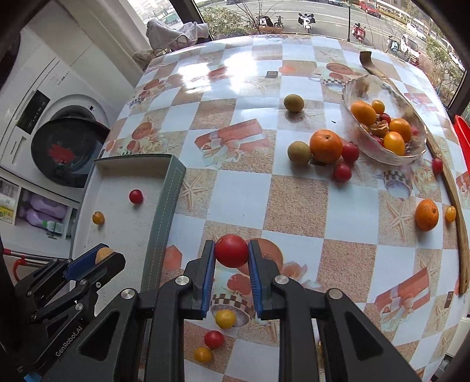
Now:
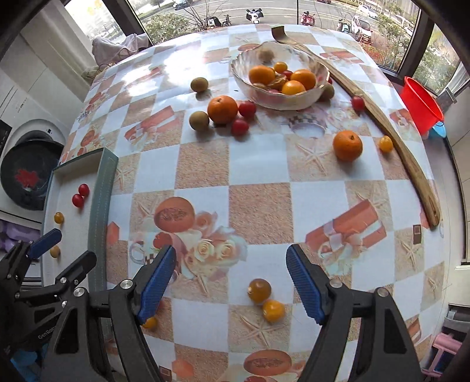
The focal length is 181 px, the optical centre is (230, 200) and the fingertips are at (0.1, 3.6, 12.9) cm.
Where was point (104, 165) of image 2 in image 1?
[171, 177]
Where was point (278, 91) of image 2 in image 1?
[380, 139]
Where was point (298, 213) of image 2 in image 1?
[376, 276]
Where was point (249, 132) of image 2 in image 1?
[350, 181]
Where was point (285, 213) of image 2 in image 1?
[366, 275]
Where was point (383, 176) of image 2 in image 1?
[442, 245]
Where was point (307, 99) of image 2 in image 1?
[408, 159]
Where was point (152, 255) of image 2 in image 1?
[223, 295]
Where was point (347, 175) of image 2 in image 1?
[418, 242]
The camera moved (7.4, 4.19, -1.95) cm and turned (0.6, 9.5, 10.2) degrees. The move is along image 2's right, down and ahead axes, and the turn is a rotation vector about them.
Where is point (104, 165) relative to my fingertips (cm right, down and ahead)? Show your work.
Match in image 1: (171, 177)
Lens distortion: too large to triangulate
Depth by eye ≈ 21.2 cm
Right of the camera ≈ -18.2 cm
Down from the camera ≈ -5.0 cm
From the fingertips = (right, down, depth) − fingertips = (-18.2, -5.0, 21.2) − (0.1, 3.6, 12.9) = (-18.3, -8.6, 8.3) cm
Between the fingers? no
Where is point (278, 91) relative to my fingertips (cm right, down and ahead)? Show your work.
Match in image 1: (380, 139)
Lens distortion: too large to triangulate
Depth by eye ≈ 19.7 cm
Right of the camera ≈ 6.2 cm
Down from the camera ≈ -14.2 cm
From the fingertips = (right, down, depth) − fingertips = (6.2, -14.2, 19.7) − (0.1, 3.6, 12.9) = (6.1, -17.8, 6.8) cm
Between the fingers? no
